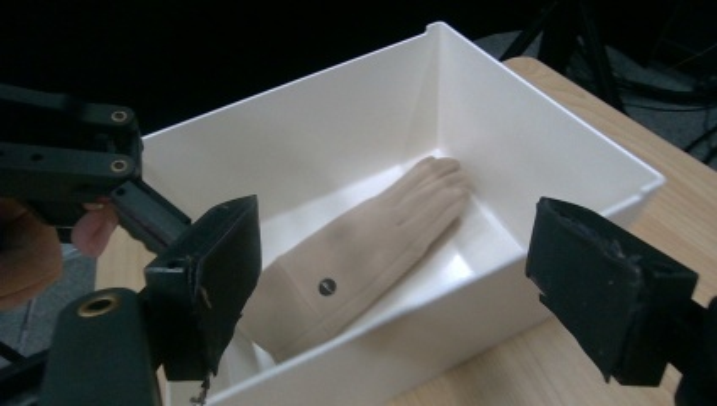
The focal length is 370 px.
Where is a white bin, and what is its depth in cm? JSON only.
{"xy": [540, 144], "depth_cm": 25.0}
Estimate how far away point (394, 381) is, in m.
0.237
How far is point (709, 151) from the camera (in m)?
1.108
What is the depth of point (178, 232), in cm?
12.2
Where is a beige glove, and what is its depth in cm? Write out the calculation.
Location: (372, 242)
Edges: (248, 337), (468, 186)
Size in the image = sqrt((468 - 248)**2 + (337 - 186)**2) = 267 px
Physical size ~ 23.4 cm
Distance = focal length * physical size / size in the image = 370 * 23.4 / 267 = 32.4 cm
